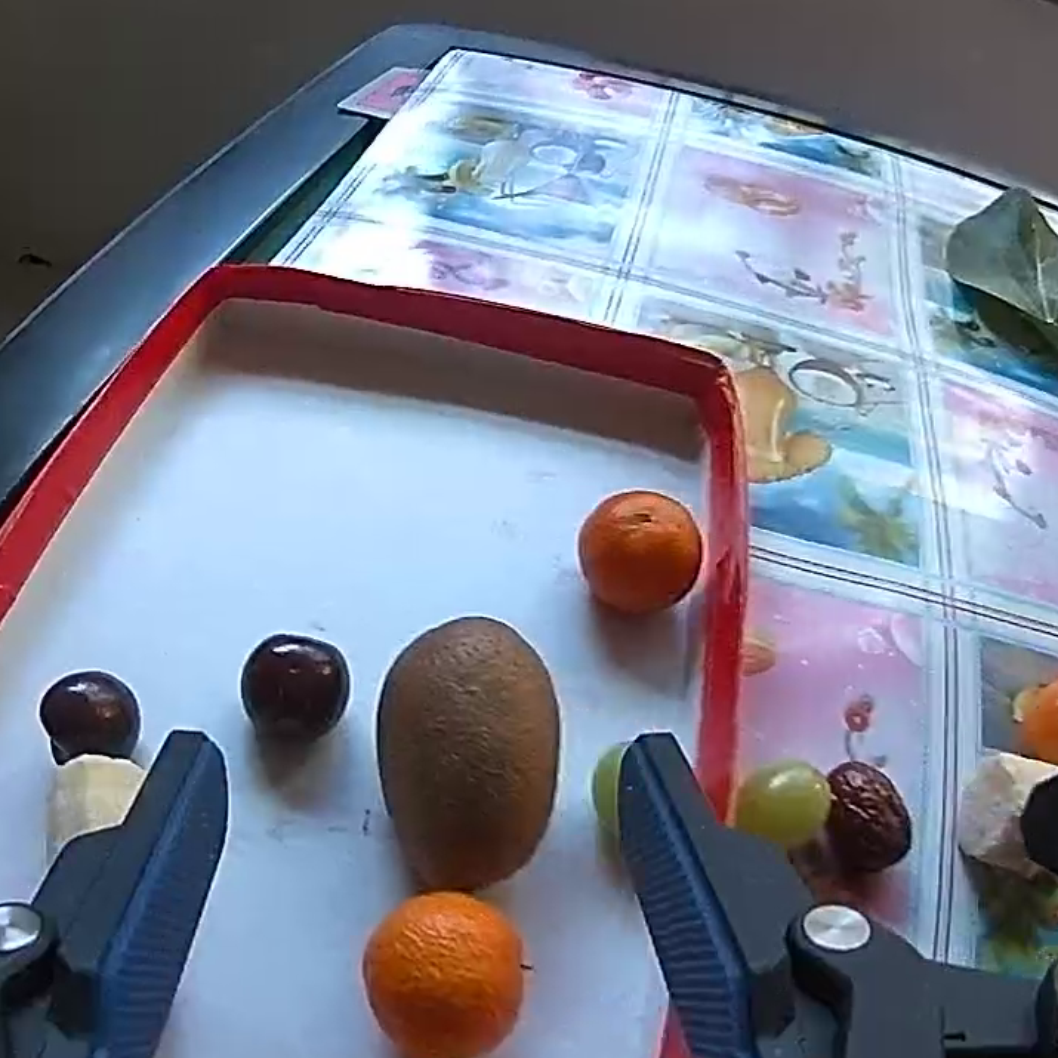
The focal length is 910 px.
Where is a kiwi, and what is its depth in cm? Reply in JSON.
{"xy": [469, 727], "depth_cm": 18.6}
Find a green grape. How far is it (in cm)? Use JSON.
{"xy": [782, 799], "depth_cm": 20.3}
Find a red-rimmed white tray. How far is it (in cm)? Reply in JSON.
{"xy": [361, 466], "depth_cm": 29.6}
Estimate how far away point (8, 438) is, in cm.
30.0
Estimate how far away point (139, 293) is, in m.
0.363
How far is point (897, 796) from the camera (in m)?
0.205
